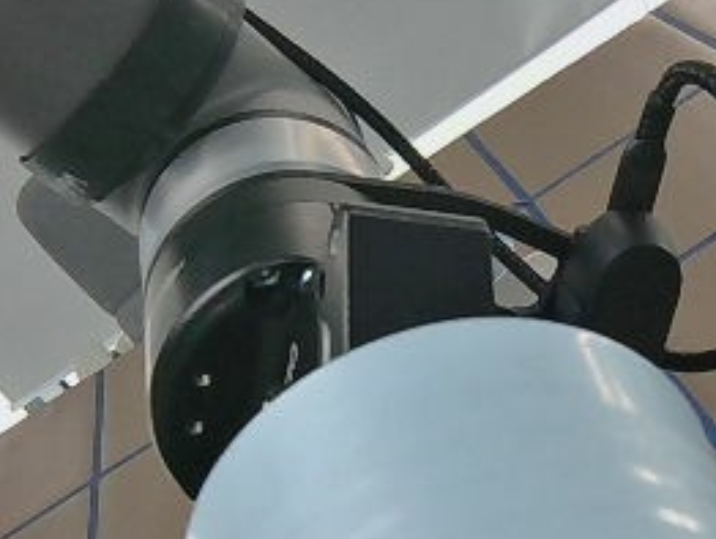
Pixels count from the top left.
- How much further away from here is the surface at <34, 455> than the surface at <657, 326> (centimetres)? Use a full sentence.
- The difference in camera distance, the surface at <34, 455> minus the surface at <657, 326>, is 100.9 cm.
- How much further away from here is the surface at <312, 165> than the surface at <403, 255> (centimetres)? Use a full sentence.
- The difference in camera distance, the surface at <312, 165> minus the surface at <403, 255>, is 10.3 cm.
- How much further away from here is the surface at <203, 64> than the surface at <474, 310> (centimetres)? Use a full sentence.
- The difference in camera distance, the surface at <203, 64> minus the surface at <474, 310>, is 15.6 cm.
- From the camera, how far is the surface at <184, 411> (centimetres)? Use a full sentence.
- By my estimate, the surface at <184, 411> is 27.6 cm from the camera.
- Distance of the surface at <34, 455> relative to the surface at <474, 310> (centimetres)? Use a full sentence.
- The vector from the surface at <474, 310> to the surface at <34, 455> has a length of 117.7 cm.
